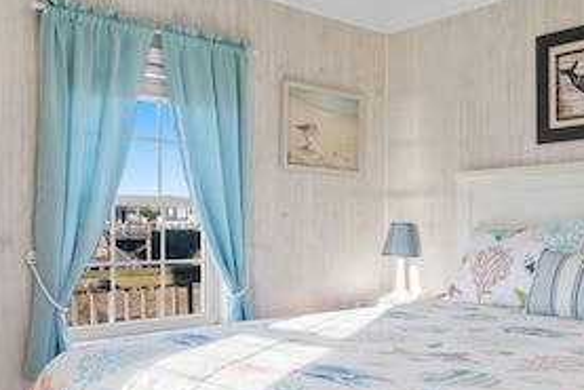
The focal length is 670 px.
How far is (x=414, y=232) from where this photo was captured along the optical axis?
381 centimetres

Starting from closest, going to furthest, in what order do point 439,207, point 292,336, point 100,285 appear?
point 292,336, point 100,285, point 439,207

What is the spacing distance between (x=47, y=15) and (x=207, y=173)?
0.95 metres

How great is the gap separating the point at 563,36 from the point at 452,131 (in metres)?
0.81

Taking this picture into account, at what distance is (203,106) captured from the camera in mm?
3308

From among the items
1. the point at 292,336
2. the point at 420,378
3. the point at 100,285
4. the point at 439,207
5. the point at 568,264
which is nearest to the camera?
the point at 420,378

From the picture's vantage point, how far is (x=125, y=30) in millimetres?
3071

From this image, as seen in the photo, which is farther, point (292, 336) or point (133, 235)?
point (133, 235)

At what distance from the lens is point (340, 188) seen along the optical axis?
3957 mm

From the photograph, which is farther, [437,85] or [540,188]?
[437,85]

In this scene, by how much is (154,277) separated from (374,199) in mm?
1465

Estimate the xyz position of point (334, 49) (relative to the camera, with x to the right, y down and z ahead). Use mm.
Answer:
(258, -839, 3957)

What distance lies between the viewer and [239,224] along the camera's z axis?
339 centimetres

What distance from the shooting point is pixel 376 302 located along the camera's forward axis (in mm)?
3873

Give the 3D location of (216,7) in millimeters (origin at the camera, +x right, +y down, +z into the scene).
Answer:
(-362, -926, 3455)

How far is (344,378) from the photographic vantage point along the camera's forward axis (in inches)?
61.7

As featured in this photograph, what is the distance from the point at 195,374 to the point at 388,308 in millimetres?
1370

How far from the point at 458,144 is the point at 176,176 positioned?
1.56 meters

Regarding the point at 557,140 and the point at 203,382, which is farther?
the point at 557,140

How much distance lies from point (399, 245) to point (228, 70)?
1.34 m

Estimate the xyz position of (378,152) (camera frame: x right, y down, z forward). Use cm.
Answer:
(55, -26, 417)

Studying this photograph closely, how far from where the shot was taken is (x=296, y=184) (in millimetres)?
3748

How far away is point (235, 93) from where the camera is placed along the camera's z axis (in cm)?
341
